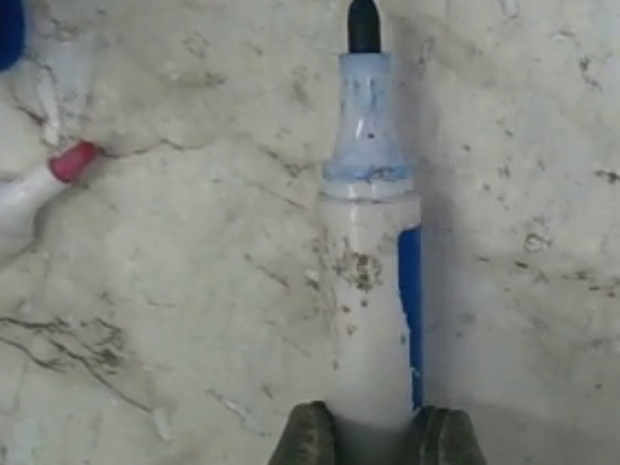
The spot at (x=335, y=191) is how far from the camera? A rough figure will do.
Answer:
0.14m
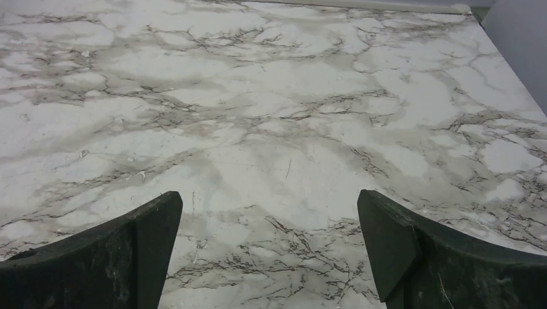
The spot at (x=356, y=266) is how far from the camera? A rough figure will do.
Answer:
0.21m
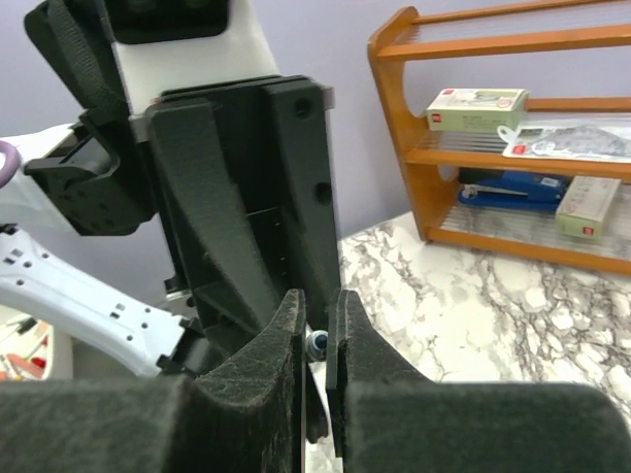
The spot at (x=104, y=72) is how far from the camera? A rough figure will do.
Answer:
0.22m
